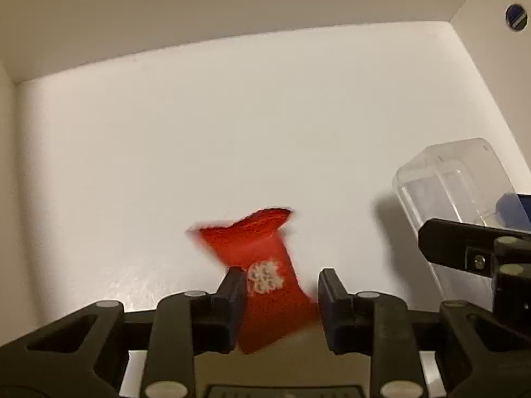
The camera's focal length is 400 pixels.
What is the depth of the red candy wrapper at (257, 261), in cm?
18.5
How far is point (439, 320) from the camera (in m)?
0.09
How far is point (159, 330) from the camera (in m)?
0.08
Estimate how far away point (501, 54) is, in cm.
27.1
